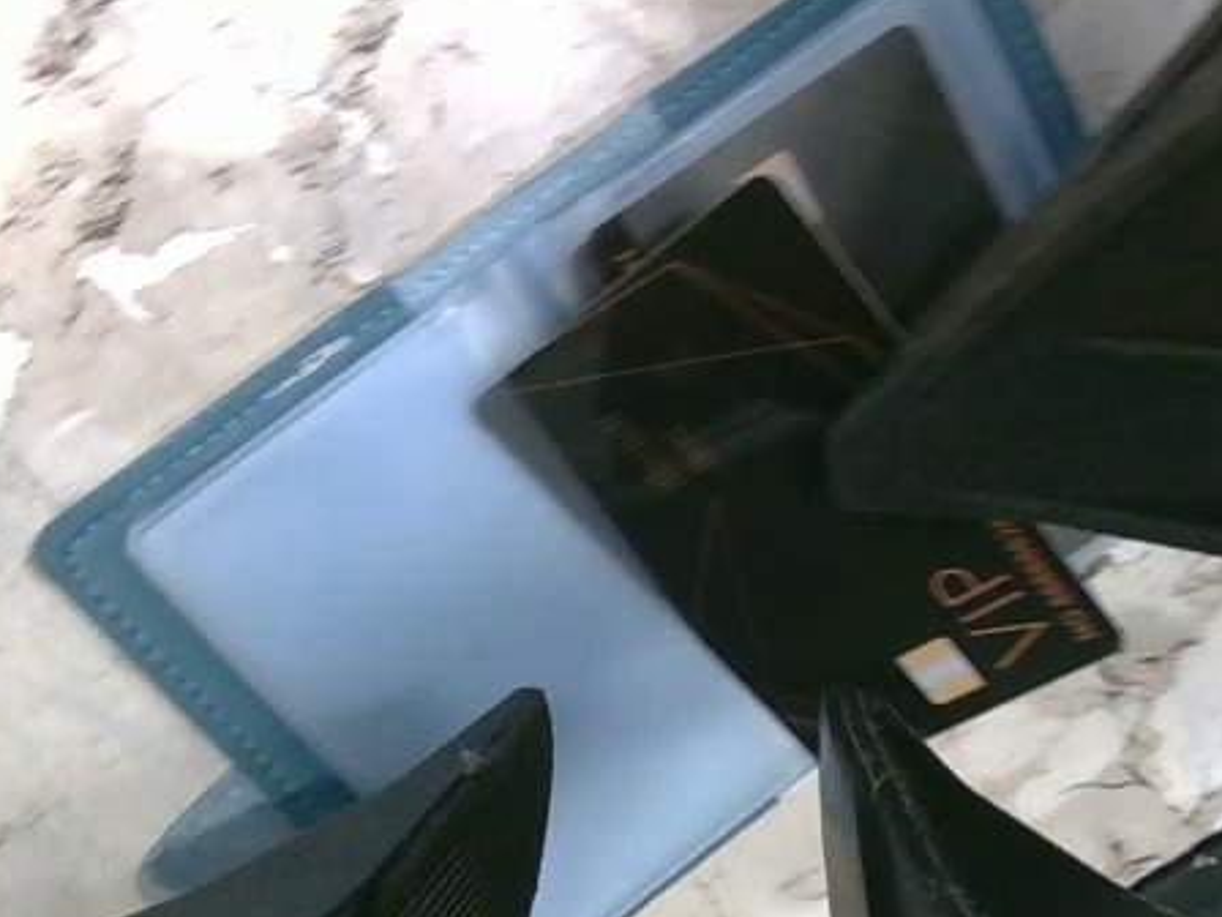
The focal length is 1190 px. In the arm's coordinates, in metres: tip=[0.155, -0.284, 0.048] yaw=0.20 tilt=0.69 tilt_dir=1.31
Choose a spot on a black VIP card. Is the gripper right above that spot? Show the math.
Black VIP card: at (936, 612)
Where the gripper would land: (612, 631)
Gap right in the image ≈ 0.042 m
Gap up in the image ≈ 0.006 m
Image right, in the arm's axes = (cos(yaw), sin(yaw)) = (cos(0.20), sin(0.20)) = (0.980, 0.199)
Image up, in the arm's axes = (-sin(yaw), cos(yaw)) = (-0.199, 0.980)
Move = gap right × image right + gap up × image up = 0.042 × (0.980, 0.199) + 0.006 × (-0.199, 0.980) = (0.040, 0.014) m
Target = tip + move = (0.155, -0.284) + (0.040, 0.014) = (0.195, -0.270) m
Distance to move = √(0.040² + 0.014²) = 0.042 m
Lined up (within 0.02 m)? 0.042 ≥ 0.02, so no
